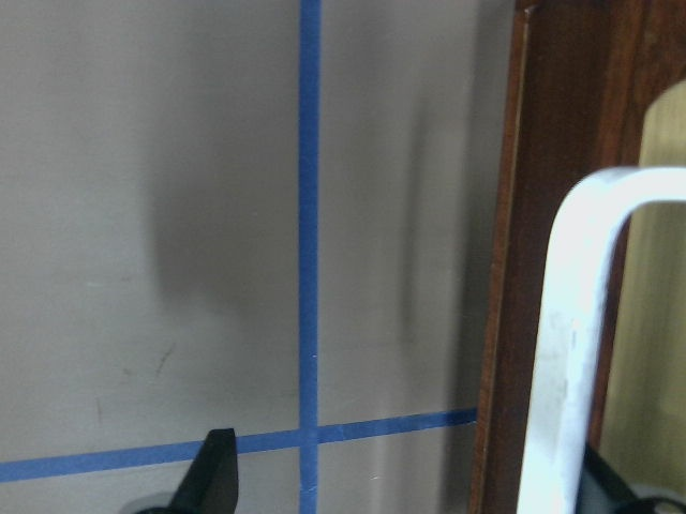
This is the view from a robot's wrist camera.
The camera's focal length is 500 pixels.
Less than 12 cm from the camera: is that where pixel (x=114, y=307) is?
no
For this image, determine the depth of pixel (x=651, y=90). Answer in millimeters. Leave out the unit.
181
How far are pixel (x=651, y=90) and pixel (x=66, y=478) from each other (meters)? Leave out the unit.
0.301
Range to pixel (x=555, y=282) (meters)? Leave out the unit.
0.135
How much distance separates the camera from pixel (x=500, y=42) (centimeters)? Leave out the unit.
25.8
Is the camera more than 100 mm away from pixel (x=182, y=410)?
yes
